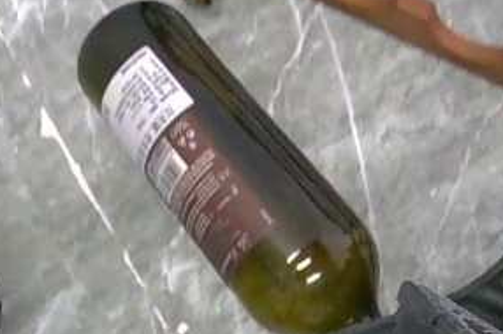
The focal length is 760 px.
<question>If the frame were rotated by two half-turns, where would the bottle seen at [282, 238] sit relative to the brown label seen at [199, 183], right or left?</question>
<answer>Right.</answer>
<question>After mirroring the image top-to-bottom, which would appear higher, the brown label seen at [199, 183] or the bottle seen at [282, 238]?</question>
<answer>The bottle.</answer>
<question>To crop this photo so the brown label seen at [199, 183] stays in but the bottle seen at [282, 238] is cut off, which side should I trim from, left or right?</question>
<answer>Right.</answer>
